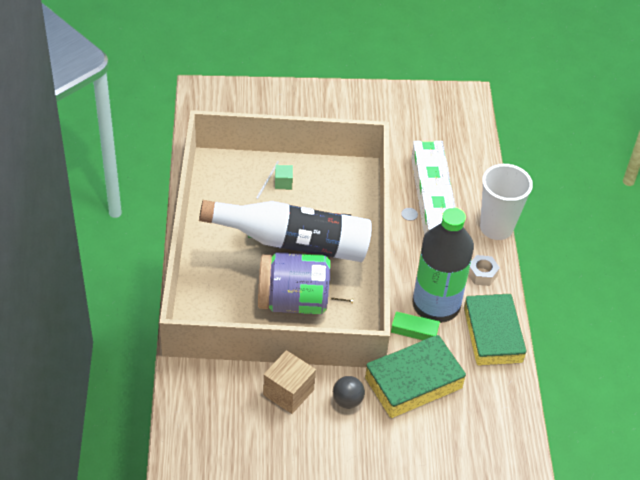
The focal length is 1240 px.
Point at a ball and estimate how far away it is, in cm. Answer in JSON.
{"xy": [348, 392], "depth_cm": 159.8}
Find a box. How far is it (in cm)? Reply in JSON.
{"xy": [431, 181], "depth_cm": 185.0}
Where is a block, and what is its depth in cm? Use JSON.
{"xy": [283, 177], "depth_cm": 185.2}
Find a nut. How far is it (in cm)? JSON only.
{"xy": [486, 265], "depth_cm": 178.7}
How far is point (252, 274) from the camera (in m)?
1.762
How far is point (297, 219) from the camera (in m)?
1.674
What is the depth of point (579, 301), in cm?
274.5
